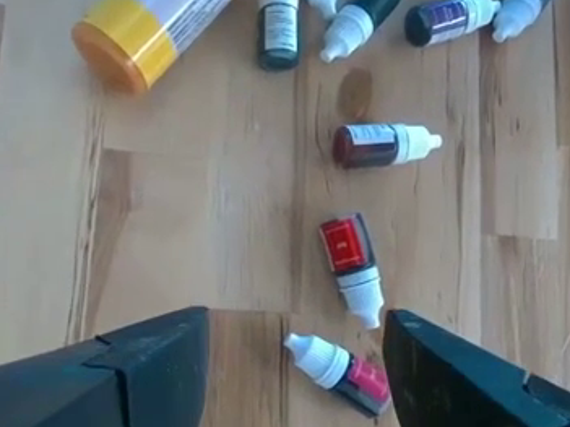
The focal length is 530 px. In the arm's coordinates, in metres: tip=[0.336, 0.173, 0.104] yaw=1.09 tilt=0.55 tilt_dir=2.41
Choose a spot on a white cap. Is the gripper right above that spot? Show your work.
White cap: at (320, 357)
Going straight down, the gripper lands at: (235, 330)
Offset right in the image ≈ 0.032 m
Offset up in the image ≈ -0.010 m
Image right, in the arm's axes = (cos(yaw), sin(yaw)) = (cos(1.09), sin(1.09)) = (0.462, 0.887)
Image up, in the arm's axes = (-sin(yaw), cos(yaw)) = (-0.887, 0.462)
Move = offset right × image right + offset up × image up = 0.032 × (0.462, 0.887) + (-0.010) × (-0.887, 0.462) = (0.024, 0.024) m
New position = tip + move = (0.336, 0.173) + (0.024, 0.024) = (0.360, 0.197) m
Distance to move = √(0.024² + 0.024²) = 0.034 m
Lined up (within 0.02 m)? 0.034 ≥ 0.02, so no
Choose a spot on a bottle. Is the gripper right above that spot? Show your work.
Bottle: at (375, 0)
Going straight down, the gripper lands at: (235, 330)
Offset right in the image ≈ 0.060 m
Offset up in the image ≈ 0.147 m
Image right, in the arm's axes = (cos(yaw), sin(yaw)) = (cos(1.09), sin(1.09)) = (0.462, 0.887)
Image up, in the arm's axes = (-sin(yaw), cos(yaw)) = (-0.887, 0.462)
Move = offset right × image right + offset up × image up = 0.060 × (0.462, 0.887) + 0.147 × (-0.887, 0.462) = (-0.103, 0.121) m
New position = tip + move = (0.336, 0.173) + (-0.103, 0.121) = (0.233, 0.294) m
Distance to move = √((-0.103)² + 0.121²) = 0.159 m
Lined up (within 0.02 m)? 0.159 ≥ 0.02, so no
